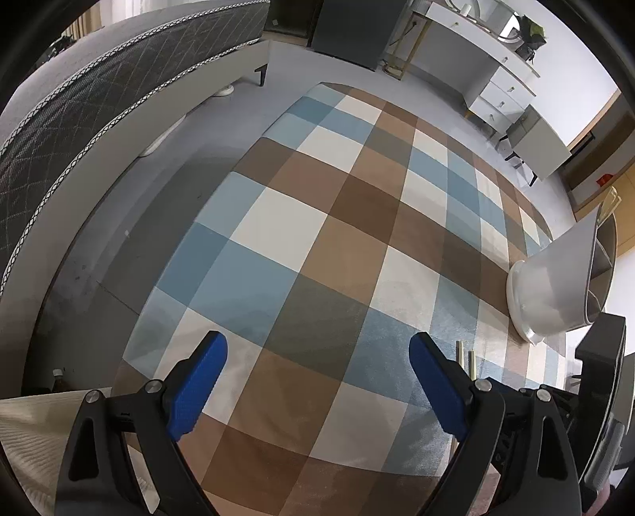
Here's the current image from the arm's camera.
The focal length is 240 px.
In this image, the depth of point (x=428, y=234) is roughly 23.8 cm.
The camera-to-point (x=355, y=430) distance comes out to 15.3 cm.
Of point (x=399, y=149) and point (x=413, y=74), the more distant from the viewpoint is point (x=413, y=74).
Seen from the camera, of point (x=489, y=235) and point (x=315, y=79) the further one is point (x=315, y=79).
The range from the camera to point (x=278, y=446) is 13.8 cm.
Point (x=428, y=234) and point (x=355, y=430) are 19.9 cm apart.
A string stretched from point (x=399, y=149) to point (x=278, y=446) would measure 34.9 cm.
